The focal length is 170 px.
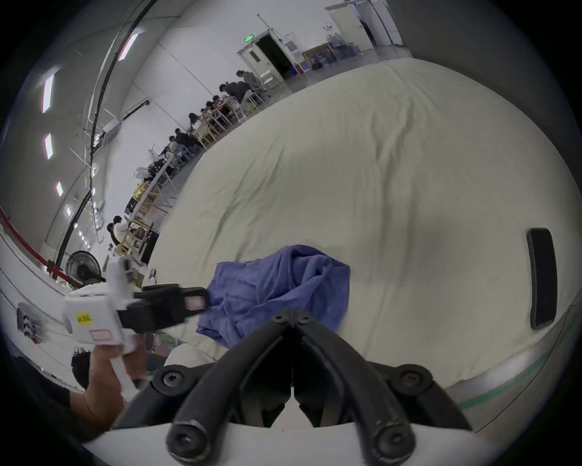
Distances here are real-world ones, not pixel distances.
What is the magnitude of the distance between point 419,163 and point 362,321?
0.969 feet

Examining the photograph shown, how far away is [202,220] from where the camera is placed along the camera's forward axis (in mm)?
613

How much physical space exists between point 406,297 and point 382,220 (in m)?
0.124

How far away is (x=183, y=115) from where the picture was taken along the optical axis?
557.7cm

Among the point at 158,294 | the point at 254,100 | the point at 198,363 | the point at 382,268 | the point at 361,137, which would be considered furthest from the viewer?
the point at 254,100

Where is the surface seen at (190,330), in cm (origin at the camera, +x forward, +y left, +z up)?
(36.6, 27.3, -26.5)

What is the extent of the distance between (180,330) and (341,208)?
0.537 m

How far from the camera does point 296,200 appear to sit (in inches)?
14.85

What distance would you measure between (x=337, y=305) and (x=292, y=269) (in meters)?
0.084

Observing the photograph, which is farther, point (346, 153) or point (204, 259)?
point (204, 259)

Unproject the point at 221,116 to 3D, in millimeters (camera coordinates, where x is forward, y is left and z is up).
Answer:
(4259, 2148, 3594)

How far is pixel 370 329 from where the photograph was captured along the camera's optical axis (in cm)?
18.6

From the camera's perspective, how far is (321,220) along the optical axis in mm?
314

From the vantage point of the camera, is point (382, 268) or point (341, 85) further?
point (341, 85)

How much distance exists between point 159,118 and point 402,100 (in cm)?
976.6

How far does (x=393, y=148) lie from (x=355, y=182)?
12.4 centimetres

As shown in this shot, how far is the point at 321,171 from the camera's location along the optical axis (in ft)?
1.247

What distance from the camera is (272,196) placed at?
1.413 feet

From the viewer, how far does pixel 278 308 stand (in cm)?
18.8

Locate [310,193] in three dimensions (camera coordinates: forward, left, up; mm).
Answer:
(365, -42, 86)

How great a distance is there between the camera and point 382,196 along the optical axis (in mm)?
268

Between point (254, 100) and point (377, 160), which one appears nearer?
point (377, 160)

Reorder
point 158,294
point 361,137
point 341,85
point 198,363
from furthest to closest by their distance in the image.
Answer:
point 341,85
point 361,137
point 198,363
point 158,294
